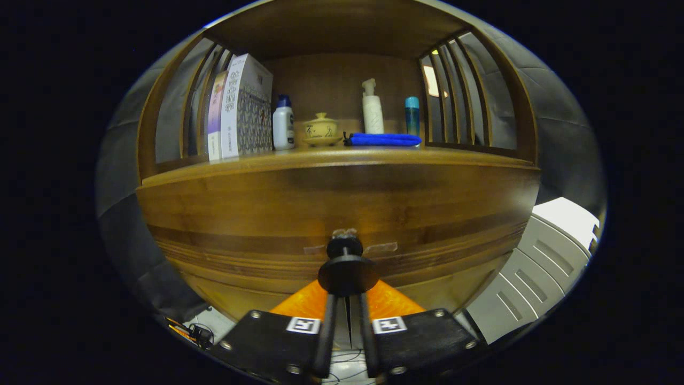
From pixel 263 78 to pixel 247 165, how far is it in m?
0.349

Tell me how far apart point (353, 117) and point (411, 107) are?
16.0 cm

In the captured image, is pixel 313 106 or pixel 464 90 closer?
pixel 464 90

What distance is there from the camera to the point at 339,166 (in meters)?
0.111

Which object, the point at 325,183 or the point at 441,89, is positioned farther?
the point at 441,89

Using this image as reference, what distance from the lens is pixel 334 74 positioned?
36.7 cm

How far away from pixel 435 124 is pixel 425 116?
0.048 meters

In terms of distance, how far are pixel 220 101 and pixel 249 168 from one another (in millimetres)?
288

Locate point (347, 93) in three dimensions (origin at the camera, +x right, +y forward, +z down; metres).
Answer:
(0.003, 0.393, -0.332)

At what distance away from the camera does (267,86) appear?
0.991ft

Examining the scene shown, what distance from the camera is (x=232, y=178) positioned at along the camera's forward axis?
10.5 cm

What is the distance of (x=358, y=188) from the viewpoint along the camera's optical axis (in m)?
0.116

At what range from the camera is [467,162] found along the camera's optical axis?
4.46 inches

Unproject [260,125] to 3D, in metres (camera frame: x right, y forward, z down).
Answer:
(-0.183, 0.310, -0.180)

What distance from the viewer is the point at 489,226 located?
141 millimetres

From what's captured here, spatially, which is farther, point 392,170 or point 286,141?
point 286,141

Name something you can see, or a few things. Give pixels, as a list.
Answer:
- drawer knob (348, 273)

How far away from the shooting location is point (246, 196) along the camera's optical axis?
0.363 feet
